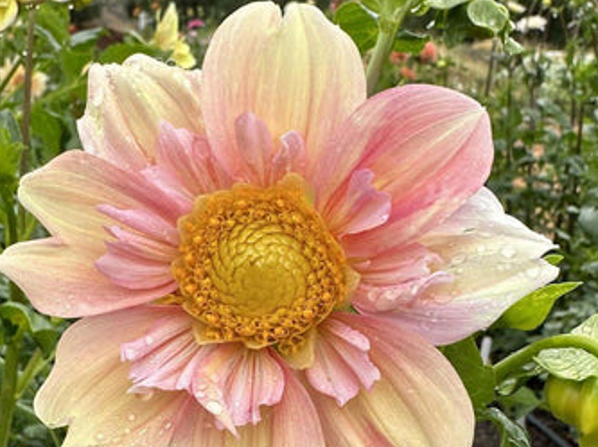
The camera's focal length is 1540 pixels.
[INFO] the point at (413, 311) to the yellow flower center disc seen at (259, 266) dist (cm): 2.9
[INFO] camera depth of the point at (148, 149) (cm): 28.9
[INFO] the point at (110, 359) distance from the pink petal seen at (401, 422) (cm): 5.5
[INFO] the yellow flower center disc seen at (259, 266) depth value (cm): 28.0
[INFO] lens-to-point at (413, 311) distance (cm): 27.5
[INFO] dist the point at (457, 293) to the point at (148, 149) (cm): 6.4
